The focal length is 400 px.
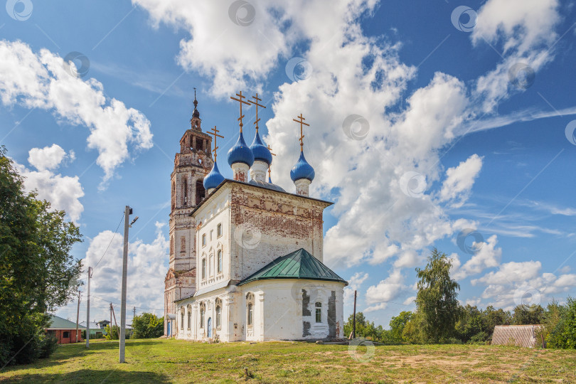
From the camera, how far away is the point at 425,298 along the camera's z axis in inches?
1447

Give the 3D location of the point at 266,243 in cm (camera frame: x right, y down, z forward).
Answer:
(-159, 378, 2927)

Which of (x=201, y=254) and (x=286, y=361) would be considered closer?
(x=286, y=361)

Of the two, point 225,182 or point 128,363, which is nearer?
point 128,363

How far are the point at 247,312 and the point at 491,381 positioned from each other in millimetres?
18329

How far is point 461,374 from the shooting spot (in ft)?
34.7

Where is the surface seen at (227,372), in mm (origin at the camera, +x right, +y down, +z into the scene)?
(-1846, 5495, 12117)

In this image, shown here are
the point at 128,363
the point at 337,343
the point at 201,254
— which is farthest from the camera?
the point at 201,254

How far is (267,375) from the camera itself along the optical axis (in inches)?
445

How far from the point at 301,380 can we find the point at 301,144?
26.5 meters

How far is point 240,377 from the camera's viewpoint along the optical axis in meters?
11.1

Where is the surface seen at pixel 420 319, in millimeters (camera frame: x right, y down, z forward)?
(12234, 11775, 36812)

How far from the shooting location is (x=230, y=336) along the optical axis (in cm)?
2636

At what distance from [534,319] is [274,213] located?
2296 inches

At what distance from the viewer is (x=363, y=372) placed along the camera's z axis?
1117 centimetres

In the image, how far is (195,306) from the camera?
3475cm

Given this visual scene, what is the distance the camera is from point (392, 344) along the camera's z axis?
68.6ft

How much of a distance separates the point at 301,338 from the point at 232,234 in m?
8.77

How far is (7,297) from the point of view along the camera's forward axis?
13.1 meters

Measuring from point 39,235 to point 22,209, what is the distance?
3.33 meters

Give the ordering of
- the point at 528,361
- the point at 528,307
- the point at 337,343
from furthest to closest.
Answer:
the point at 528,307 → the point at 337,343 → the point at 528,361

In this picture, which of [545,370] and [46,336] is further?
[46,336]

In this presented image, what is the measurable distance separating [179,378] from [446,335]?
31819mm
